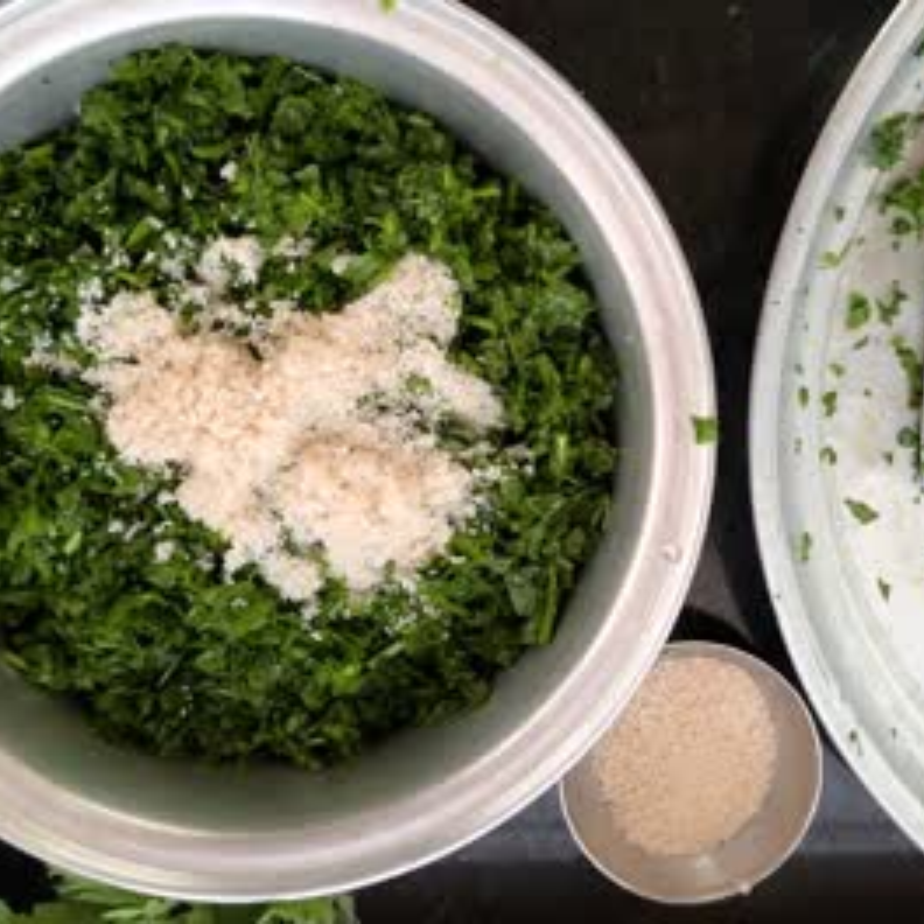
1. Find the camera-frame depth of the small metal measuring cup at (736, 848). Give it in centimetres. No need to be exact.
91
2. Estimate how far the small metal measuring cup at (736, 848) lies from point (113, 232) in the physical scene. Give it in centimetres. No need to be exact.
32
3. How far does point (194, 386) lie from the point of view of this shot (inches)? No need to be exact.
31
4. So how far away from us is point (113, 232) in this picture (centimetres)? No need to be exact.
80
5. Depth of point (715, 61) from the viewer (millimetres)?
908
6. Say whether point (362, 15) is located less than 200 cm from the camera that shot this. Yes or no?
yes
